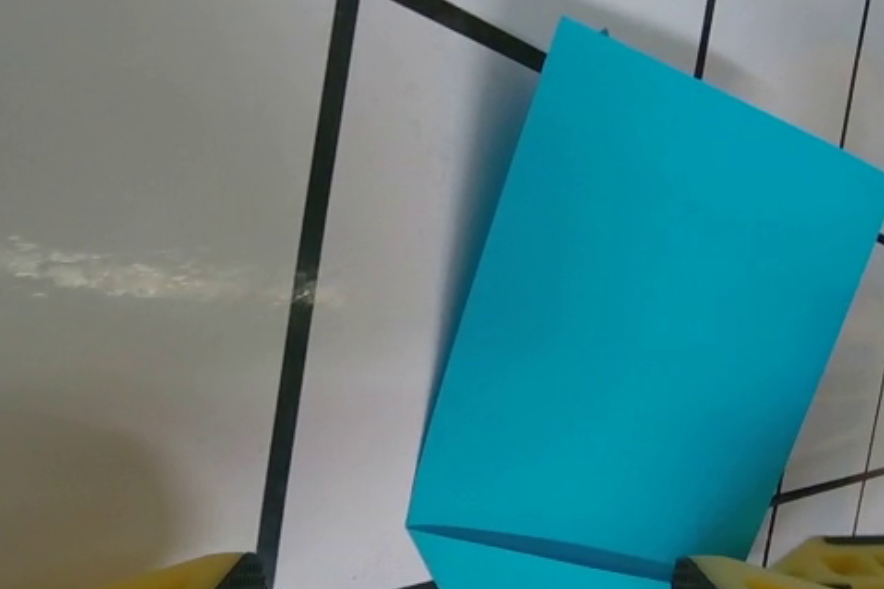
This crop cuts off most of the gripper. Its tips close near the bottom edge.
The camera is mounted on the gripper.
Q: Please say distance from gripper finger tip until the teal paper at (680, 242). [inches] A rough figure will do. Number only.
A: 3
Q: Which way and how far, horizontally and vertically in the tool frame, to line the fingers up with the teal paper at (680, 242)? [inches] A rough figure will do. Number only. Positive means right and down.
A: [2, -1]
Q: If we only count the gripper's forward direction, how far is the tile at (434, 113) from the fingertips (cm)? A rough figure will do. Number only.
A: 5
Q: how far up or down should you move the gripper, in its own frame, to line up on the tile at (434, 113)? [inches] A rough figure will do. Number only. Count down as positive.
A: -2
